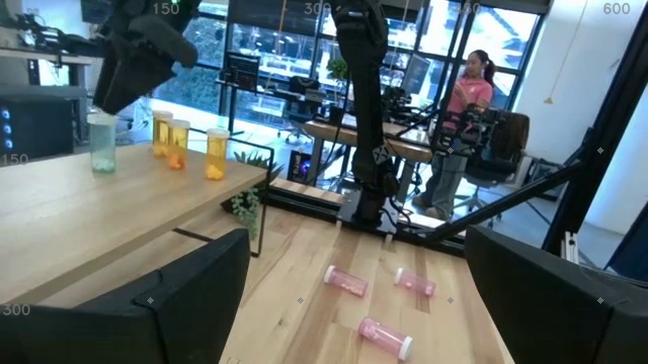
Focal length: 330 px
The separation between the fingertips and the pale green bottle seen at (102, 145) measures 36 centimeters.
